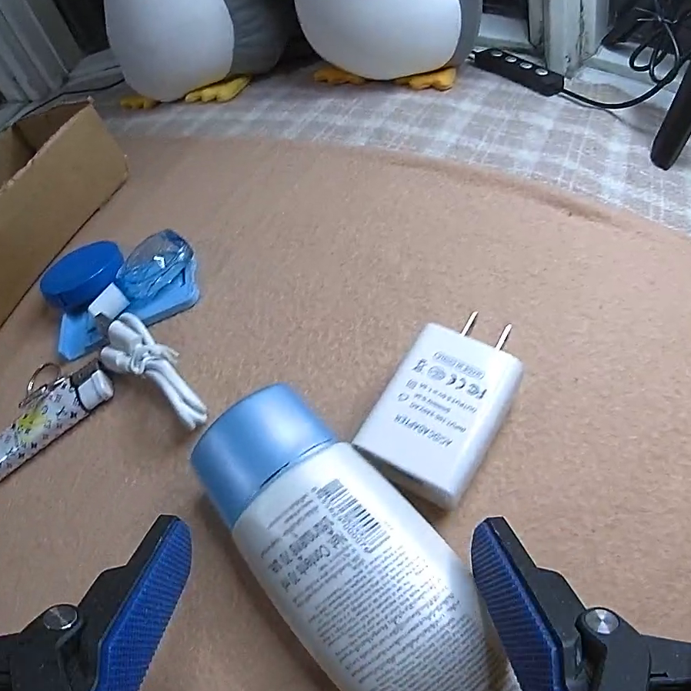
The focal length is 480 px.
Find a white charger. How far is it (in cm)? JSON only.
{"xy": [443, 415], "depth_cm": 13.1}
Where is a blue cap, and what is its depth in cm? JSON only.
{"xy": [261, 452], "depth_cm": 12.9}
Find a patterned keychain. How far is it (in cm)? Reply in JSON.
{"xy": [28, 438], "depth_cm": 18.2}
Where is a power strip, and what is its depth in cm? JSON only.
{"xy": [520, 68], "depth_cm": 24.3}
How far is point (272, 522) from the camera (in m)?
0.120
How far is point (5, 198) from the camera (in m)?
0.206
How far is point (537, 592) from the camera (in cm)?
7.9
